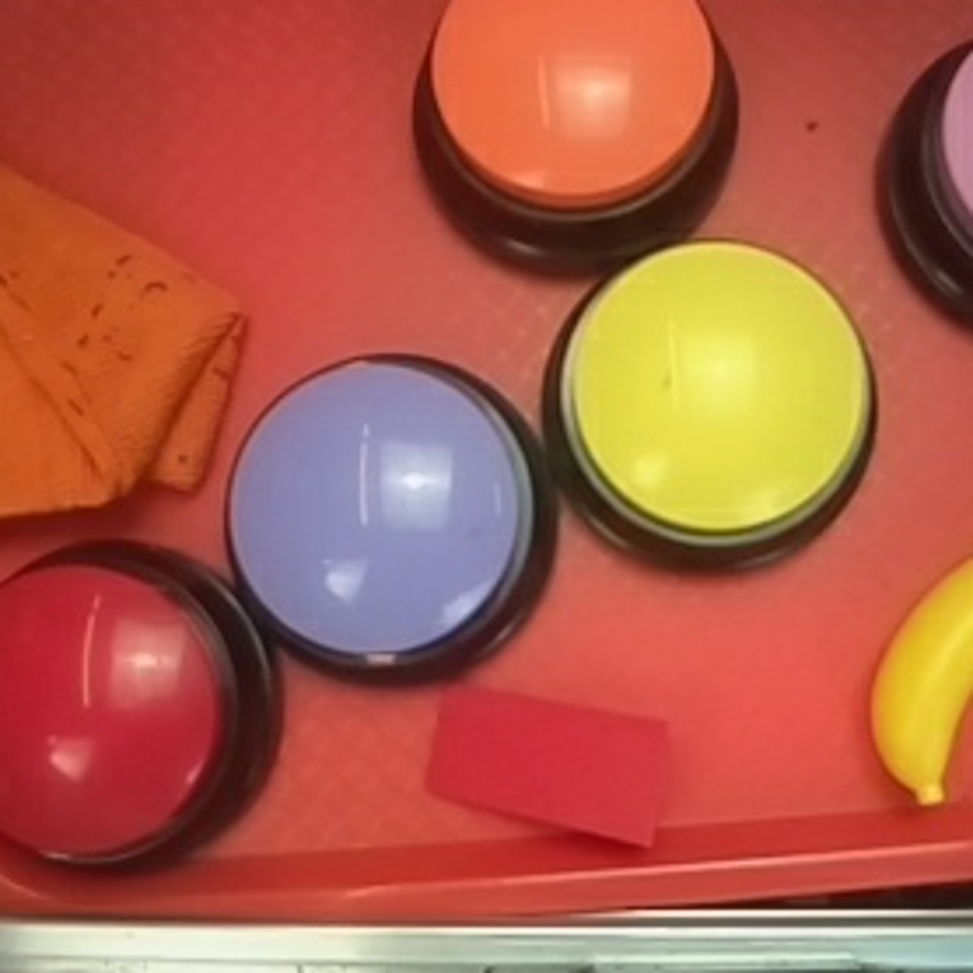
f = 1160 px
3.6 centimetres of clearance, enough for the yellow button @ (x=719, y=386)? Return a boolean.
False
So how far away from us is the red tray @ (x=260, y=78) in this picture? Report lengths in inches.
About 12.8 inches from the camera.
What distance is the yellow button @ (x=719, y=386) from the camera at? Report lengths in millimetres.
Approximately 280 millimetres.
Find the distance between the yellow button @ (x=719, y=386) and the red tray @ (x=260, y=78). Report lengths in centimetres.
About 16.7 centimetres.
